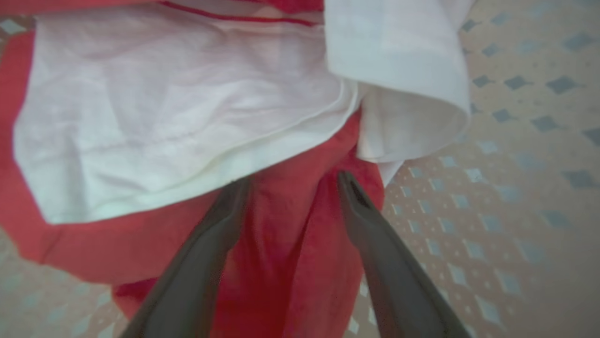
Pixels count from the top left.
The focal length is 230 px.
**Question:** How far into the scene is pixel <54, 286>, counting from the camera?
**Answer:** I'd estimate 10.7 centimeters.

